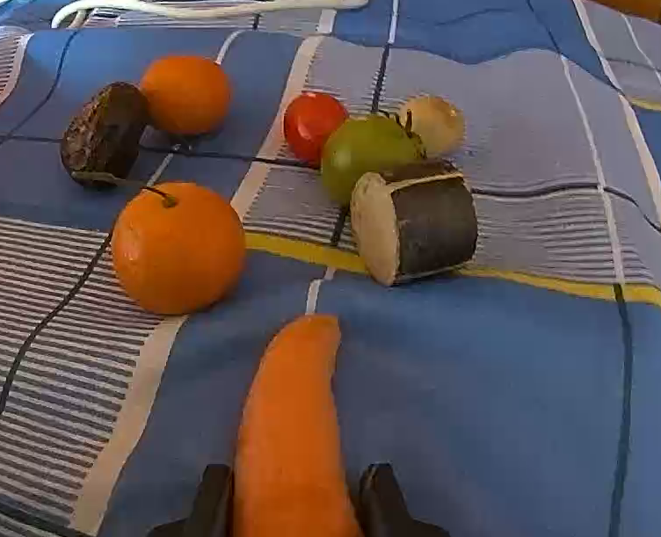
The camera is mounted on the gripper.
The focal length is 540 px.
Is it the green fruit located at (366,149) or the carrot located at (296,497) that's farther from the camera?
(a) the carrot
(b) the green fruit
b
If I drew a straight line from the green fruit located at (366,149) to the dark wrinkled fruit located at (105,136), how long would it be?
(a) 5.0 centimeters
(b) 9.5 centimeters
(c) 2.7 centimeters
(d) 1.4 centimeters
b
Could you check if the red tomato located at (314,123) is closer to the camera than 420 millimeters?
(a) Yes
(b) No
a
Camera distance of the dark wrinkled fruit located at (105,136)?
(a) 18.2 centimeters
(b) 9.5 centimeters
a
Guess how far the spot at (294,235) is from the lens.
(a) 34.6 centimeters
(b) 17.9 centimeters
b
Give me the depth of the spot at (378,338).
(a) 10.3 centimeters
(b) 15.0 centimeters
b
